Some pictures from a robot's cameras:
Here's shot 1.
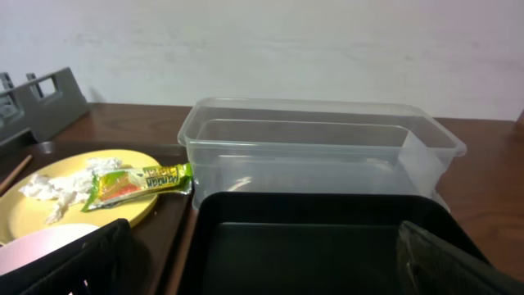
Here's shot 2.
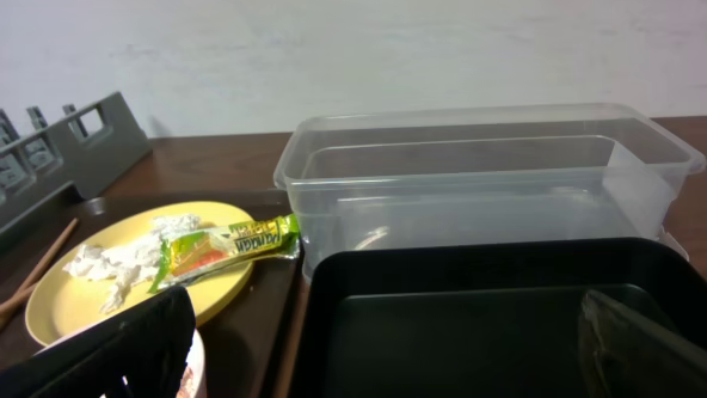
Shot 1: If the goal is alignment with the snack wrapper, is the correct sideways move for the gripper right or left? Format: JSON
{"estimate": "left"}
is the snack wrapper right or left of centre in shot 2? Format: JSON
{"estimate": "left"}
